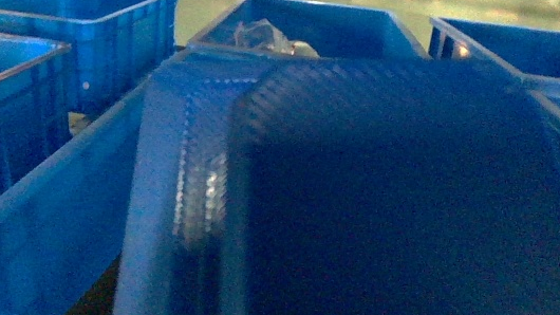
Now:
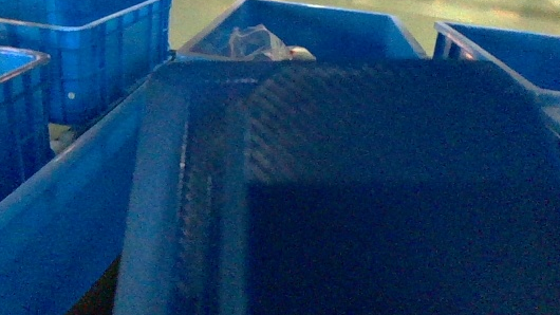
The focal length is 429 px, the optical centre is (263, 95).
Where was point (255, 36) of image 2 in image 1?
[258, 30]
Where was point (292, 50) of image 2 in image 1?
[293, 44]
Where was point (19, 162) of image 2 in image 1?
[44, 141]
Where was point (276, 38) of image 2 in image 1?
[279, 32]
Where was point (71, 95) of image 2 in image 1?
[85, 85]
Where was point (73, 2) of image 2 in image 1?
[82, 0]
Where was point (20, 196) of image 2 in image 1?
[61, 156]
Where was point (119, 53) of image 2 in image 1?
[130, 46]
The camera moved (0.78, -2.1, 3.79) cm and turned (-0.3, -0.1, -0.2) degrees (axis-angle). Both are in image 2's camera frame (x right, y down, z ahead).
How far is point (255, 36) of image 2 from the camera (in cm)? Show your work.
In image 1: (258, 30)
Lens distortion: small
With the camera's turn undone = (258, 30) rotated by (0.3, 0.1, 0.2) degrees = (259, 28)
Shift in y = 28 - 36 = -8 px, too small to triangulate
Depth by eye: about 76.1 cm
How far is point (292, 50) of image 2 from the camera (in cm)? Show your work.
In image 1: (293, 44)
Lens distortion: small
With the camera's turn undone = (293, 44) rotated by (0.3, 0.1, 0.2) degrees = (294, 42)
Shift in y = 42 - 50 = -8 px, too small to triangulate
Depth by eye: about 85.8 cm
